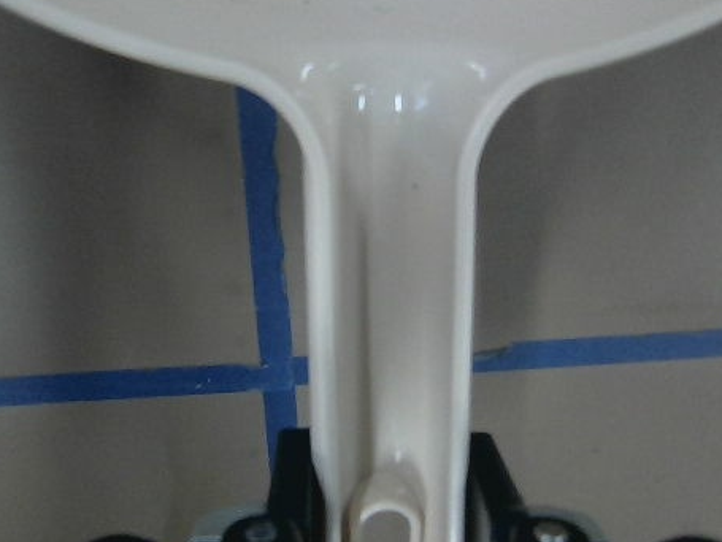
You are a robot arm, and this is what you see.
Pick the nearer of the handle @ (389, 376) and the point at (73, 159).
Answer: The handle @ (389, 376).
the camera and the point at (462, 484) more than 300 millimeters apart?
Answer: No.
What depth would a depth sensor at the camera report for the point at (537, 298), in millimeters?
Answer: 217 millimeters.
